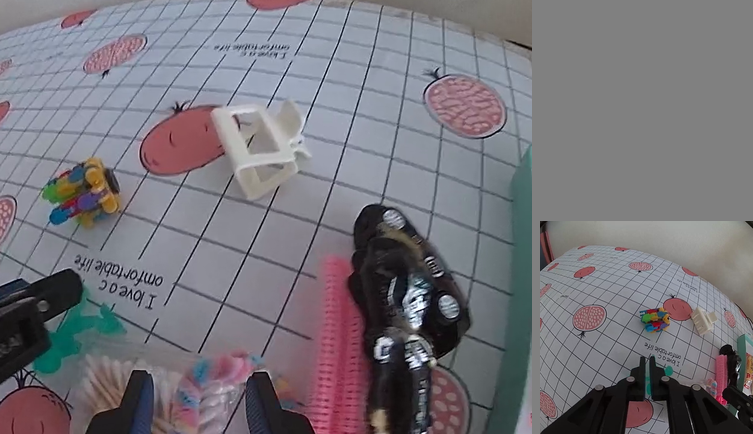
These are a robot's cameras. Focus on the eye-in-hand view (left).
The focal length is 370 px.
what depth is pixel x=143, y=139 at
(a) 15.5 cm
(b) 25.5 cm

b

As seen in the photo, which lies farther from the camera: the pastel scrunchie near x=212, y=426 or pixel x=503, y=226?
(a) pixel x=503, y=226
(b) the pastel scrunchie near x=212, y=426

a

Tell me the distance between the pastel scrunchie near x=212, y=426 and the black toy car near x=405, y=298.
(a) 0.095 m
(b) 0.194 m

a

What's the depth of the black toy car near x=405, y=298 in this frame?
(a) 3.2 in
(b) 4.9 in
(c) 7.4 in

b

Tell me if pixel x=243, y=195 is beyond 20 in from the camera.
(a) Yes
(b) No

b

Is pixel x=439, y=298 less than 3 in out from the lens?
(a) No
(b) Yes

a

